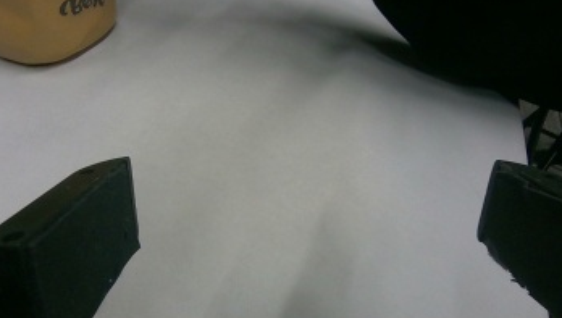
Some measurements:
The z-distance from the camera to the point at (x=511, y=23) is 0.228m.
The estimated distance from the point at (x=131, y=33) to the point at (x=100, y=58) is 0.034m.
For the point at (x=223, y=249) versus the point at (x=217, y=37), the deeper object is the point at (x=217, y=37).
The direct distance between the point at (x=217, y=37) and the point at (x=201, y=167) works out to 0.118m.
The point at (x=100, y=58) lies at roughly 0.213m from the camera.
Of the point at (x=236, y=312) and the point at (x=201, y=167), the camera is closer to the point at (x=236, y=312).
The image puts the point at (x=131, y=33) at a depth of 0.235m.
